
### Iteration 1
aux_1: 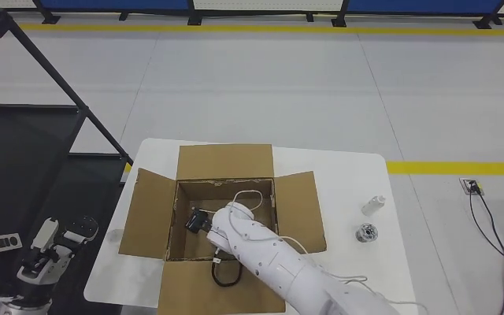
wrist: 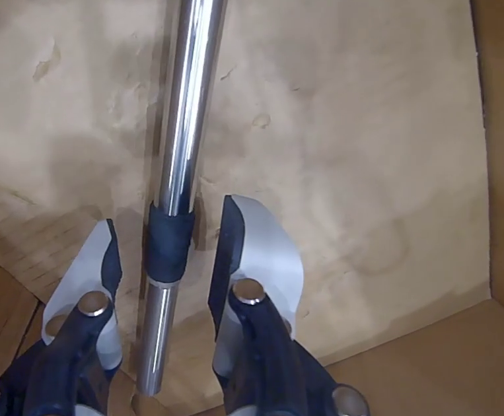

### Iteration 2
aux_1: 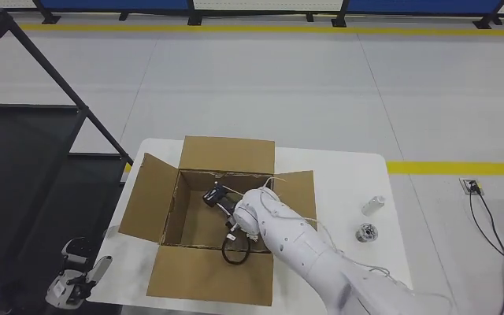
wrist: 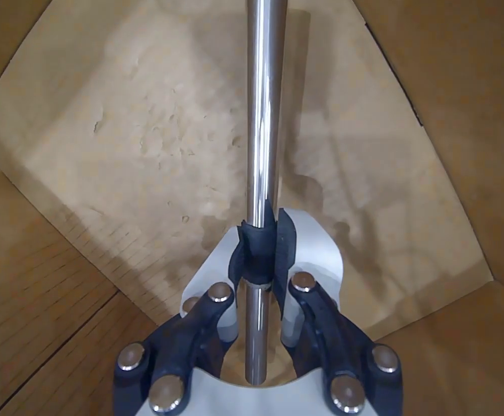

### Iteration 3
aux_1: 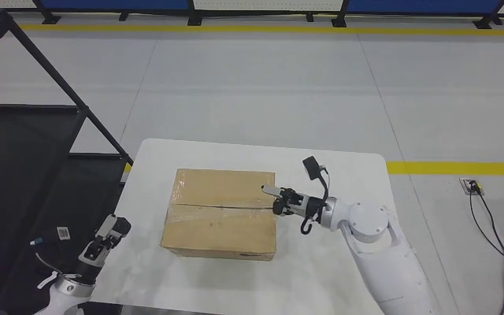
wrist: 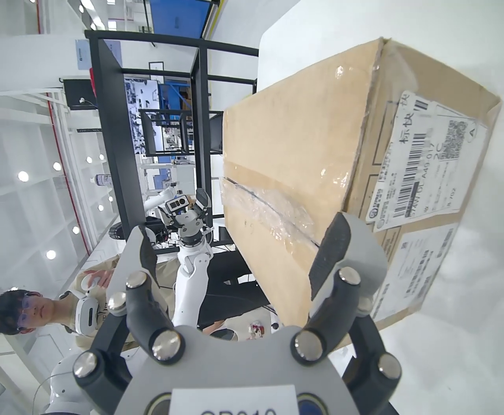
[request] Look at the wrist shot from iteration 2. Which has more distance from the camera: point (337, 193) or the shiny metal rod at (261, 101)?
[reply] Point (337, 193).
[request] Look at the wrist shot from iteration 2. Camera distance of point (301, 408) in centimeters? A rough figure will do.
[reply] 5 cm.
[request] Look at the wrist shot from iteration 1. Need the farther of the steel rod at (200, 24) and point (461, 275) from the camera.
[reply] Point (461, 275).
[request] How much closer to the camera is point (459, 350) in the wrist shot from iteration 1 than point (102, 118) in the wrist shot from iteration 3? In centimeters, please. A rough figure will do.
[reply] 40 cm.
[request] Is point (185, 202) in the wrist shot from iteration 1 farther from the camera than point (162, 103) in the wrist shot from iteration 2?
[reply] No.
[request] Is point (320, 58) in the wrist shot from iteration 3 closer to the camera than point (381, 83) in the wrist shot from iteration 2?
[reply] No.
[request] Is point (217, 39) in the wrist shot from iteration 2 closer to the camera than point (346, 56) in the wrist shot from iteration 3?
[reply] No.
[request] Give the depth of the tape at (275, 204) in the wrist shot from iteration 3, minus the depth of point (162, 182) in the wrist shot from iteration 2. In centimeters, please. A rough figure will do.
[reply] 4 cm.
